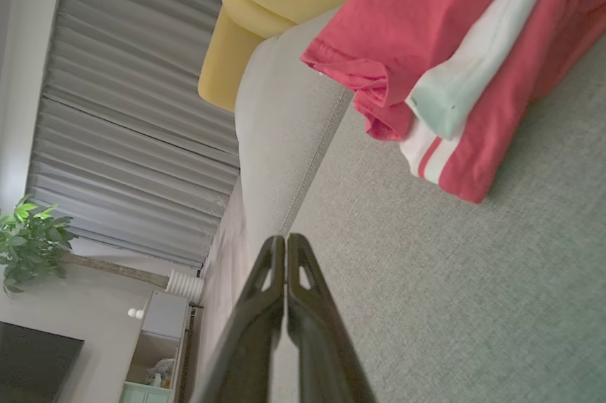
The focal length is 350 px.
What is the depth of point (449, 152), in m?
0.160
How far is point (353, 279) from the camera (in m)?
0.237
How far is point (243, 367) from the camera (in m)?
0.063
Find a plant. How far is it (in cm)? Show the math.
Position in the image: (29, 237)
Edges: (16, 292), (38, 211)
Apparent size = √((38 - 16)² + (292 - 211)²) = 84 px
Physical size ≈ 71.9 cm
Depth = focal length · physical size / apparent size = 350 · 71.9 / 84 = 299.6 cm
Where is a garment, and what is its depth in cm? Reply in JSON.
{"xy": [399, 25], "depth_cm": 17.6}
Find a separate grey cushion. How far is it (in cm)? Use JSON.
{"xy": [293, 101], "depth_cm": 67.8}
